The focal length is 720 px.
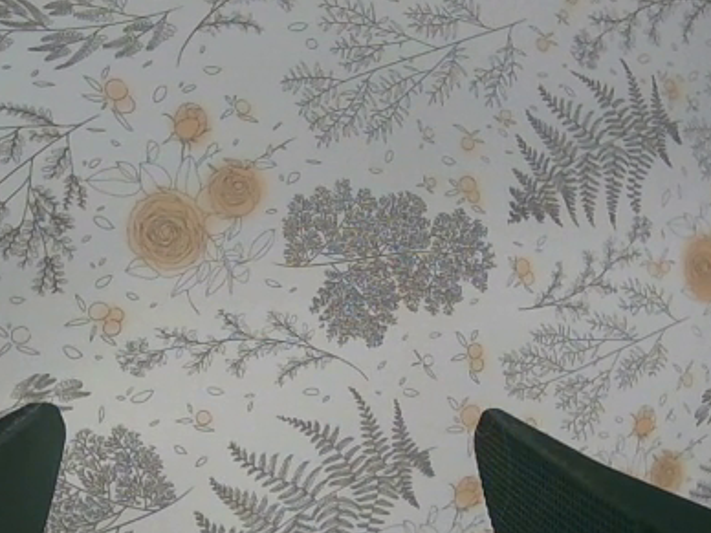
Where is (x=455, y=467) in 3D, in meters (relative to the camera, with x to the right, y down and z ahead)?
(0.056, 0.113, 0.404)

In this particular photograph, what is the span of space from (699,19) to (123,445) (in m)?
0.475

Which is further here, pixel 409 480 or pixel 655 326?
pixel 655 326

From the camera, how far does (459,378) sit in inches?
16.23

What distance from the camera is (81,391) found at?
1.040ft

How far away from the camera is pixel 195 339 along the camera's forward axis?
0.345 metres

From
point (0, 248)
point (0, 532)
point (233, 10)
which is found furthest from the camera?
point (233, 10)

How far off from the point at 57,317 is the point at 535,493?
0.855 feet

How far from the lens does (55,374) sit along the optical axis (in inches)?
12.31

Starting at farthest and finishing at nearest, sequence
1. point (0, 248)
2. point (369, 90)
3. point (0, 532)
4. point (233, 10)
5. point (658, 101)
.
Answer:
point (658, 101)
point (369, 90)
point (233, 10)
point (0, 248)
point (0, 532)

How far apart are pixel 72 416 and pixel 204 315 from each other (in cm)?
7.9

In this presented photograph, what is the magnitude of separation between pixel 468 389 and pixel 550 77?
20.0cm

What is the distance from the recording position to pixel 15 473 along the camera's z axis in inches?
4.58

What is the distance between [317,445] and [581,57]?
0.976ft

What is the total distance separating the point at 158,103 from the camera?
1.154 feet

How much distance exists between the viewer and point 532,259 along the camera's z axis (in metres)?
0.446

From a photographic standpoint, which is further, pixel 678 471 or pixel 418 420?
pixel 678 471

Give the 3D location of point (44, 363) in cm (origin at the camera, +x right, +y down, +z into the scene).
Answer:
(-14.1, 4.4, 31.1)

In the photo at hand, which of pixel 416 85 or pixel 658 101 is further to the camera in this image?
pixel 658 101

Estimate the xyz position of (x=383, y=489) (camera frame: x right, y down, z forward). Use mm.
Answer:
(15, 120, 382)

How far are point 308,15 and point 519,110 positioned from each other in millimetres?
142

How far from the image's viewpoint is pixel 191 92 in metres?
0.360

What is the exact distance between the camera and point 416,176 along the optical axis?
0.415 metres
